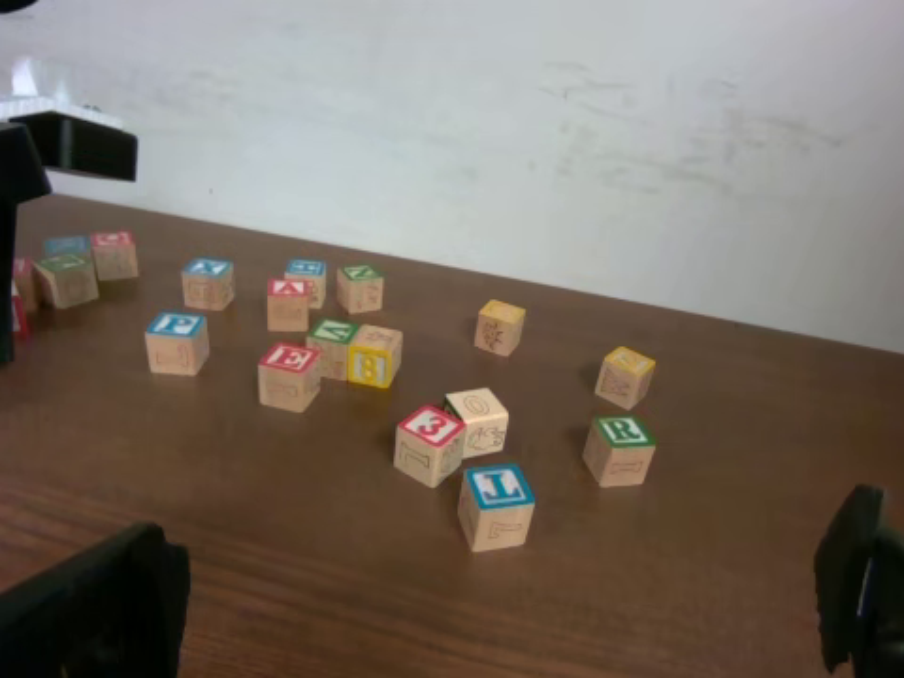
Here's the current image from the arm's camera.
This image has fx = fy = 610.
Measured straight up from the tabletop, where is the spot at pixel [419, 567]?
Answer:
It's 0.000 m up.
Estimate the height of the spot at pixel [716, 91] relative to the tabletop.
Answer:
Its height is 0.208 m.
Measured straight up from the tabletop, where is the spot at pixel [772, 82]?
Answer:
It's 0.223 m up.
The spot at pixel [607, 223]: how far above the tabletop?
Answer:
Its height is 0.076 m.
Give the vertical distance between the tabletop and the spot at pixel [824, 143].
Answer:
It's 0.182 m up.
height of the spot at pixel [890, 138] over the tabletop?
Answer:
Its height is 0.196 m.
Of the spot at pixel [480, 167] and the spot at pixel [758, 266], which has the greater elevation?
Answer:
It's the spot at pixel [480, 167].
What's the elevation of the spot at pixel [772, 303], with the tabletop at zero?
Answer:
Its height is 0.026 m.
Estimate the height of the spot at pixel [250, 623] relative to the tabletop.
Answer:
Its height is 0.000 m.
